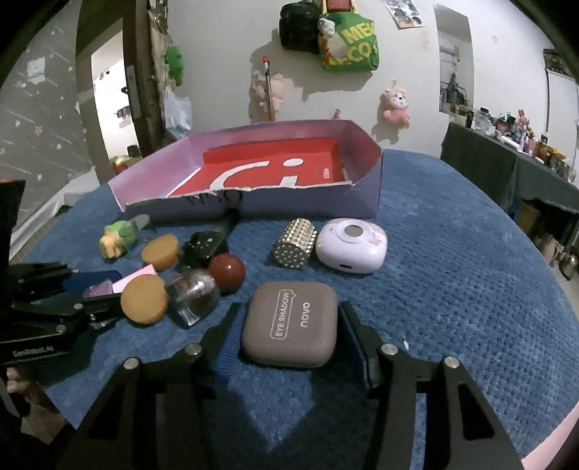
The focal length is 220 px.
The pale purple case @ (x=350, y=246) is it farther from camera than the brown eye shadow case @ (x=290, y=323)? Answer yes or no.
yes
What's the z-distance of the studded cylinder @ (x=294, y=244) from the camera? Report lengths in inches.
5.8 in
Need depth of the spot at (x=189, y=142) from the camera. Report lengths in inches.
14.7 in
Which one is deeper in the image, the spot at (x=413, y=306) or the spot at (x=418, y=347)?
the spot at (x=413, y=306)
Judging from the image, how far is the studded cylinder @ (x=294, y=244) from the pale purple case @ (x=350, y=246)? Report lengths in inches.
1.5 in
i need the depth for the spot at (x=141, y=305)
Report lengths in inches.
4.9 in
